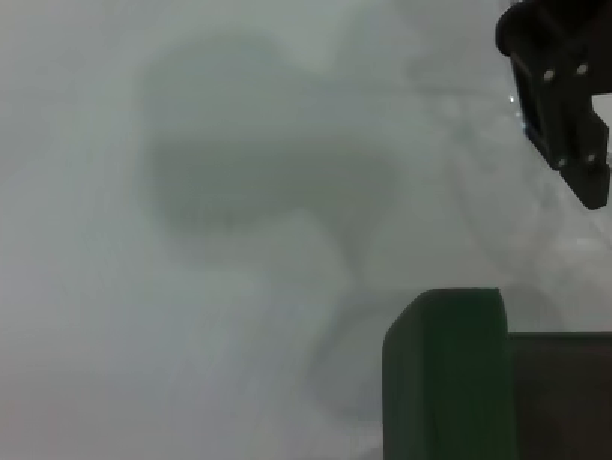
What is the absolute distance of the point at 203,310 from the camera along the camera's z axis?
35.9cm

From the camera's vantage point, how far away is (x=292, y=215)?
0.375 m

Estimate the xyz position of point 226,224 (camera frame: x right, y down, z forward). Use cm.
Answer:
(-3.3, -0.2, 37.6)

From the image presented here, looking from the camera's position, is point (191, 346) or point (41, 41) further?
point (41, 41)

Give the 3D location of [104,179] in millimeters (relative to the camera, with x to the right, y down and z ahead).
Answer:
(-88, -22, 393)

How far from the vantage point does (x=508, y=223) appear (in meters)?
0.364

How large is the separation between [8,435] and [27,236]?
8.5 cm

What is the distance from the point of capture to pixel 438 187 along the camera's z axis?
14.75 inches

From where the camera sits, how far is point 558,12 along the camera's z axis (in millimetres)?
238

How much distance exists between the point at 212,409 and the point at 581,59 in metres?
0.182

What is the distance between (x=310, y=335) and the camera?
35.0 centimetres

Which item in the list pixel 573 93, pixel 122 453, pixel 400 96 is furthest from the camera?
pixel 400 96

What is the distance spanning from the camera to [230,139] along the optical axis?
0.396 m

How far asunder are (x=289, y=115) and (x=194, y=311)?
0.099 m

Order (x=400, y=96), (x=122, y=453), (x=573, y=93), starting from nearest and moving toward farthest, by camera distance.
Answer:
(x=573, y=93) < (x=122, y=453) < (x=400, y=96)

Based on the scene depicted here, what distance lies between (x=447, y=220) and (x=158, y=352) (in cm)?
12.4

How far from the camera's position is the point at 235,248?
37.1cm

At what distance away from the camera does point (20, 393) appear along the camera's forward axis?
35.1 centimetres

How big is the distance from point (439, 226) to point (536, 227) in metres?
0.036

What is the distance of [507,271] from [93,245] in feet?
0.544

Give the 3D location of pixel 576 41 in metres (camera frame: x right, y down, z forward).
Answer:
(0.068, -0.048, 0.236)

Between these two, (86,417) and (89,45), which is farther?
(89,45)

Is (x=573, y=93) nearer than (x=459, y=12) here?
Yes
